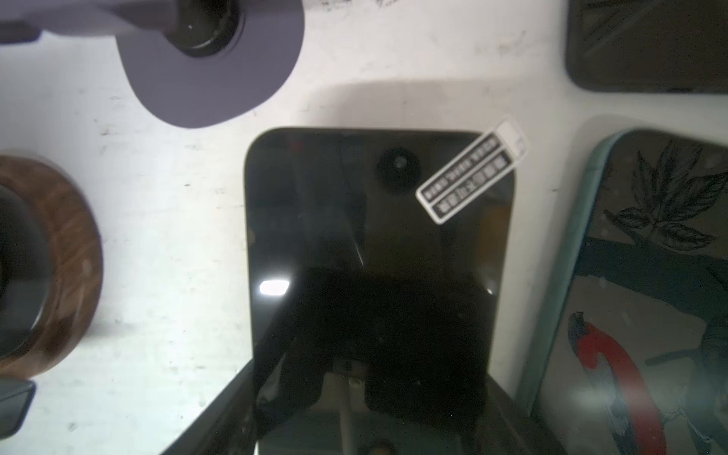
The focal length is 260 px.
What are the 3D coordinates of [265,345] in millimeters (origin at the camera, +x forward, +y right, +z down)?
(73, -28, 33)

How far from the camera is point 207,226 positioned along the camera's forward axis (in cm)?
10.8

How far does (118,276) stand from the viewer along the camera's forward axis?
11.2 cm

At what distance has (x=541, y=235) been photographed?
0.095 metres

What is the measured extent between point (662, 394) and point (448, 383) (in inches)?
3.03

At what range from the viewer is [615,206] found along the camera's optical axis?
0.276 ft

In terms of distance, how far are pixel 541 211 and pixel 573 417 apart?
6.7cm

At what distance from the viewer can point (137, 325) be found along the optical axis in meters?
0.111

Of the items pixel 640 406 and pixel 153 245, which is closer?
pixel 640 406

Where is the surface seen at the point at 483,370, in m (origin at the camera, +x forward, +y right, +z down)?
(0.070, 0.033, 0.037)

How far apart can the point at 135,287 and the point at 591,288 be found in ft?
0.580

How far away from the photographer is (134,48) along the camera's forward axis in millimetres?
112

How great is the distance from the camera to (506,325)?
0.096 metres

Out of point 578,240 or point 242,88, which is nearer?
point 578,240

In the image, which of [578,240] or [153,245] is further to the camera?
[153,245]

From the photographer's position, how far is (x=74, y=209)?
10.9 centimetres

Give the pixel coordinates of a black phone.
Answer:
(378, 236)
